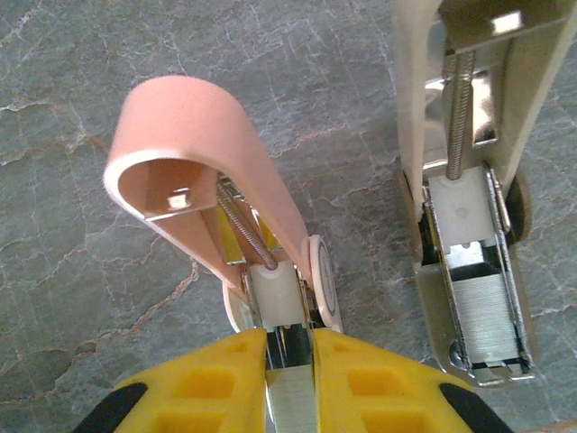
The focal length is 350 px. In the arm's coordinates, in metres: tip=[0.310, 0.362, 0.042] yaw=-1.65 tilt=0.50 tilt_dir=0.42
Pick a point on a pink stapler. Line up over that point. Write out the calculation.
Pink stapler: at (207, 135)
Spot straight below the gripper: (293, 346)
Error right in the image ≈ -0.002 m
Error up in the image ≈ 0.047 m
Image right, in the arm's axes = (cos(yaw), sin(yaw)) = (cos(-1.65), sin(-1.65)) = (-0.079, -0.997)
Image up, in the arm's axes = (-sin(yaw), cos(yaw)) = (0.997, -0.079)
Move = error right × image right + error up × image up = -0.002 × (-0.079, -0.997) + 0.047 × (0.997, -0.079) = (0.047, -0.002) m
New position = tip + move = (0.310, 0.362) + (0.047, -0.002) = (0.357, 0.360) m
Length of the move = √(0.047² + (-0.002)²) = 0.047 m
Lined up already (within 0.02 m)? 0.047 ≥ 0.02, so no
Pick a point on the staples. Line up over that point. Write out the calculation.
Staples: at (290, 410)
Spot straight below the gripper: (293, 346)
Error right in the image ≈ -0.001 m
Error up in the image ≈ -0.016 m
Image right, in the arm's axes = (cos(yaw), sin(yaw)) = (cos(-1.65), sin(-1.65)) = (-0.079, -0.997)
Image up, in the arm's axes = (-sin(yaw), cos(yaw)) = (0.997, -0.079)
Move = error right × image right + error up × image up = -0.001 × (-0.079, -0.997) + (-0.016) × (0.997, -0.079) = (-0.016, 0.002) m
New position = tip + move = (0.310, 0.362) + (-0.016, 0.002) = (0.294, 0.364) m
Length of the move = √((-0.016)² + 0.002²) = 0.016 m
Lined up already (within 0.02 m)? 0.016 < 0.02, so yes
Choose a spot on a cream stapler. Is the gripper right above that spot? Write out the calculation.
Cream stapler: at (410, 108)
Spot straight below the gripper: (293, 346)
Error right in the image ≈ 0.027 m
Error up in the image ≈ 0.053 m
Image right, in the arm's axes = (cos(yaw), sin(yaw)) = (cos(-1.65), sin(-1.65)) = (-0.079, -0.997)
Image up, in the arm's axes = (-sin(yaw), cos(yaw)) = (0.997, -0.079)
Move = error right × image right + error up × image up = 0.027 × (-0.079, -0.997) + 0.053 × (0.997, -0.079) = (0.051, -0.031) m
New position = tip + move = (0.310, 0.362) + (0.051, -0.031) = (0.361, 0.331) m
Length of the move = √(0.051² + (-0.031)²) = 0.060 m
Lined up (within 0.02 m)? 0.060 ≥ 0.02, so no
